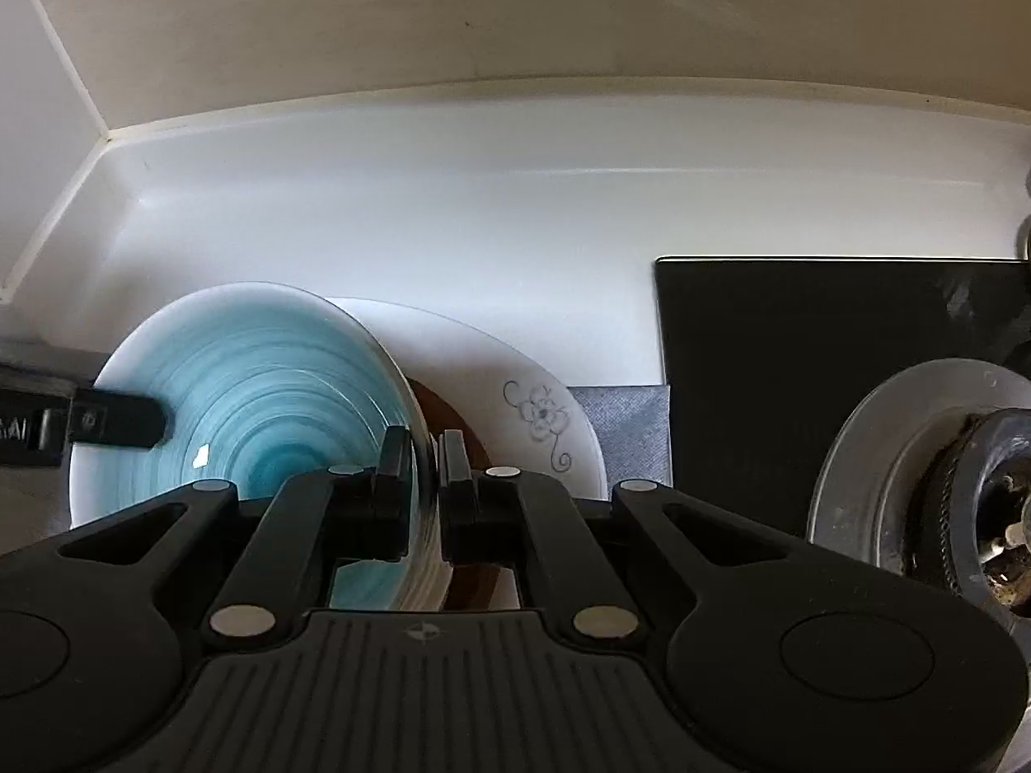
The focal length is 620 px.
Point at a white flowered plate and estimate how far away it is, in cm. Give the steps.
Pixel: (537, 414)
Edge pixels: (457, 409), (517, 350)
Apparent size = √((517 − 457)² + (409 − 350)²) = 84 px
Physical size ≈ 3.3 cm
Depth = focal length × physical size / apparent size = 620 × 3.3 / 84 = 24.4 cm
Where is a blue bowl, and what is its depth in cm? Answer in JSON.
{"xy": [259, 405], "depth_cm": 17.4}
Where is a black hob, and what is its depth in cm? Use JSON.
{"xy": [801, 340], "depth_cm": 25.3}
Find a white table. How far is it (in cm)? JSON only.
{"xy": [431, 207], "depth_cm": 35.9}
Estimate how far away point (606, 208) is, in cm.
33.2
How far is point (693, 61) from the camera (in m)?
0.302
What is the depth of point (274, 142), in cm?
37.3
